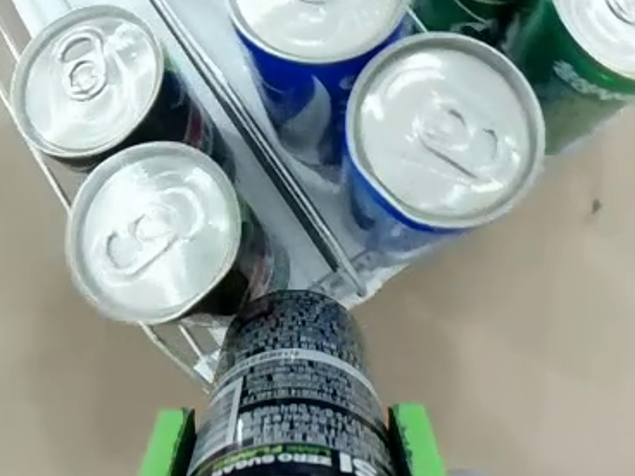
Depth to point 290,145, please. I'd say 26.9 centimetres.
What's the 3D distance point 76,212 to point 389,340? About 17.0 centimetres apart.
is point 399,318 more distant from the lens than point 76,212 Yes.
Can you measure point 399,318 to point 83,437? I get 17.1 centimetres.
